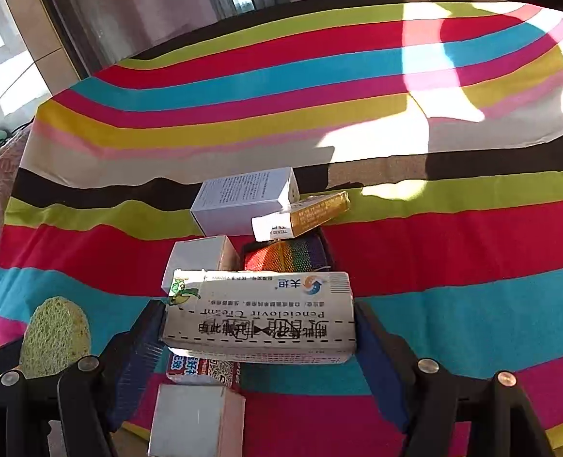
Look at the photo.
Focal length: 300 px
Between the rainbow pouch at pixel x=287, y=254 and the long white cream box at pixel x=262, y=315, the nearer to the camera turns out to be the long white cream box.
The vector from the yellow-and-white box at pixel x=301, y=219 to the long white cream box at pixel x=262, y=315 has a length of 8.7 cm.
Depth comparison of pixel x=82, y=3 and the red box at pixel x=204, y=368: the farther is pixel x=82, y=3.
